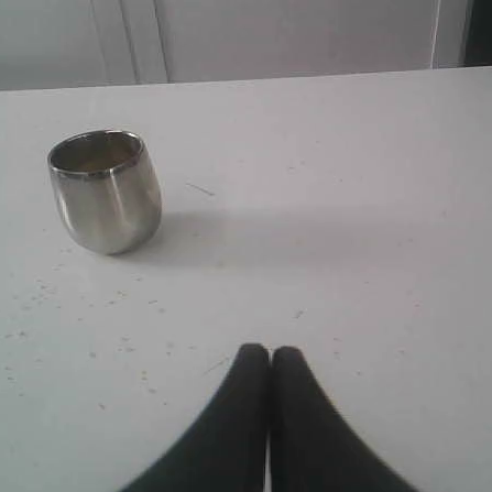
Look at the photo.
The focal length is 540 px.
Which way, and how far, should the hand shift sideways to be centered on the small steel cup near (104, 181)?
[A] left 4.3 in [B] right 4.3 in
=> [A]
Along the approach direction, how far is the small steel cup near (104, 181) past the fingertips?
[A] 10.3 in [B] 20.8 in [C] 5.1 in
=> [A]
